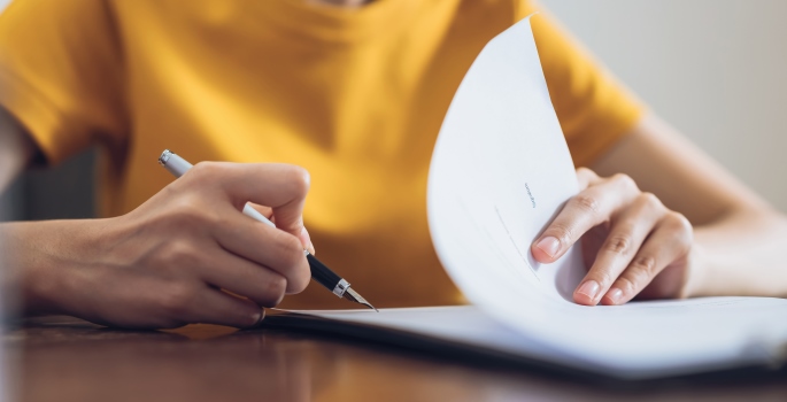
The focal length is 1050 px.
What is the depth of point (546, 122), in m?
0.541
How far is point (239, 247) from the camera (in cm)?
50.9
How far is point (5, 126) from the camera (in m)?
0.760
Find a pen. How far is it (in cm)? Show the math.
Position in the image: (253, 214)
Opposite edges: (163, 152), (375, 310)
Apparent size = √((375 − 163)² + (310 − 152)²) = 264 px
Actual size ≈ 13.0 cm
Depth = focal length × actual size ÷ apparent size = 1050 × 13.0 ÷ 264 = 51.7 cm
